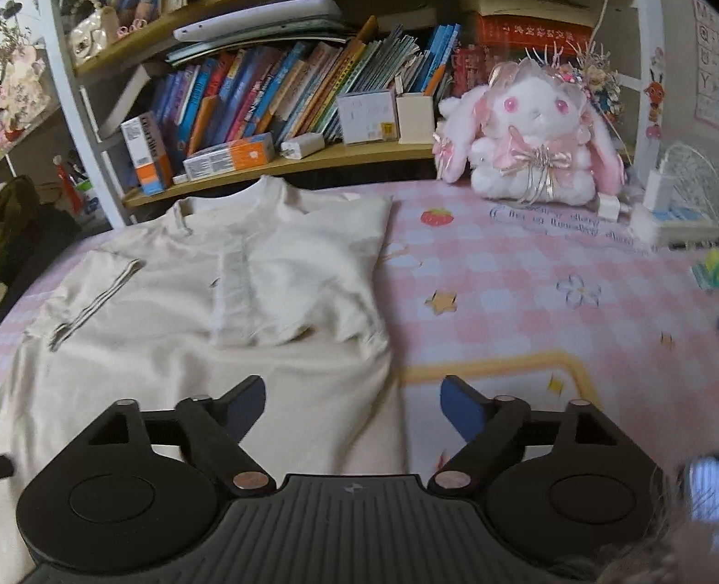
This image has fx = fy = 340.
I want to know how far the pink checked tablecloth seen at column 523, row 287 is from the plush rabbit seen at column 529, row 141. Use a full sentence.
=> The actual distance between the pink checked tablecloth seen at column 523, row 287 and the plush rabbit seen at column 529, row 141 is close to 7.0 in.
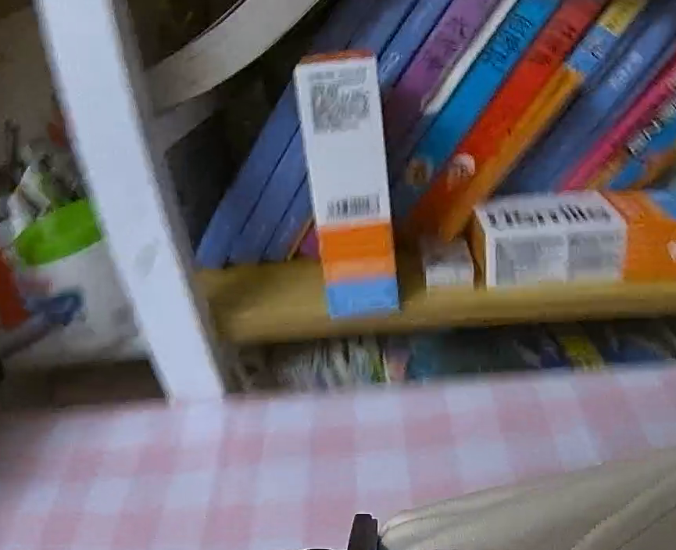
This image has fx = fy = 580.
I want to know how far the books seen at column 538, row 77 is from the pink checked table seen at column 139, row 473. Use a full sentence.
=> The actual distance between the books seen at column 538, row 77 and the pink checked table seen at column 139, row 473 is close to 12.9 in.
